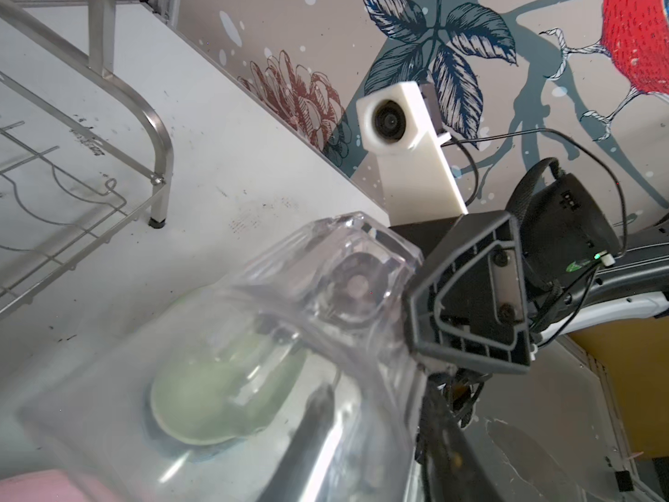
Q: How close are the fingertips to the dish rack at pixel (23,269), distance-wise?
A: 37.8 cm
